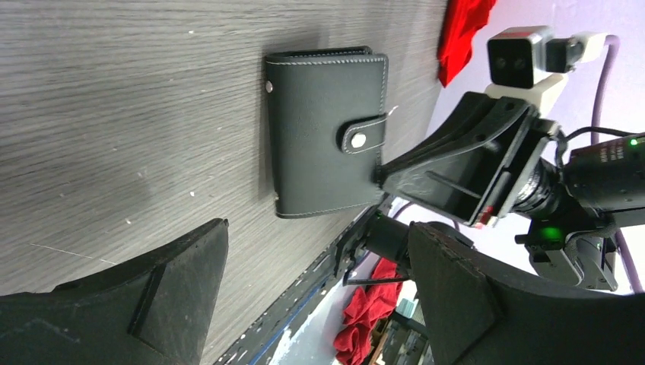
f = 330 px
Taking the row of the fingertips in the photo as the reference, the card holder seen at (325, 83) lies above it.
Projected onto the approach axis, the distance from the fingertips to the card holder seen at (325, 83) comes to 3.3 in.
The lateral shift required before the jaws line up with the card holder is 0.2 in right.
